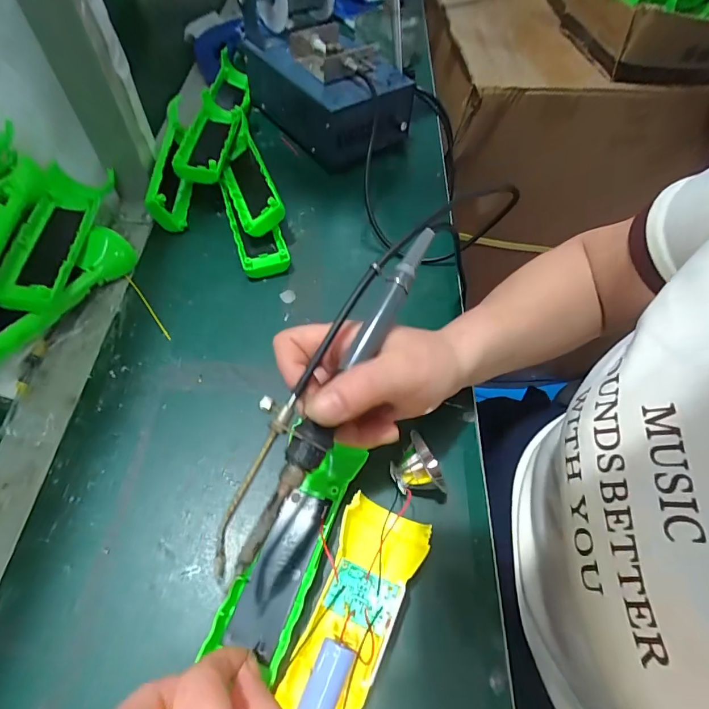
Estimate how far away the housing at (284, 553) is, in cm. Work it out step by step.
Opposite edges: (364, 449), (266, 685)
Actual size: about 15.6 cm
Apparent size = sqrt((364 - 266)^2 + (685 - 449)^2) = 256 px
Focal length: about 420 px
Depth = focal length * actual size / apparent size = 420 * 15.6 / 256 = 25.6 cm
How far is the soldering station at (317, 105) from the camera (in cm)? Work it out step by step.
Opposite edges: (247, 36), (375, 152)
Actual size: about 20.0 cm
Apparent size = sqrt((375 - 247)^2 + (152 - 36)^2) = 173 px
Depth = focal length * actual size / apparent size = 420 * 20.0 / 173 = 48.6 cm
